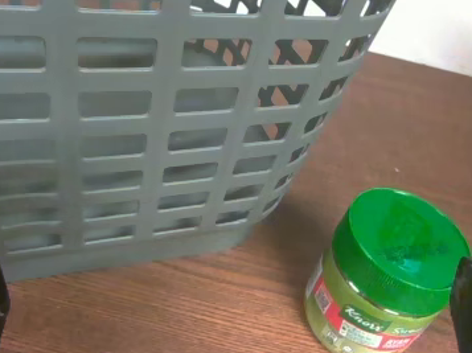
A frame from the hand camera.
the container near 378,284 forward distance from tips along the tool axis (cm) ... 8.3
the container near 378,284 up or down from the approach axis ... down
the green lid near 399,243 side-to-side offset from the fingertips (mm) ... right by 84
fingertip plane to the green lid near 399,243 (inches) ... 3.9
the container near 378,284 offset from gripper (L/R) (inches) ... right by 2.7
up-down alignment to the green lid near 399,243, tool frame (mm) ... down by 74
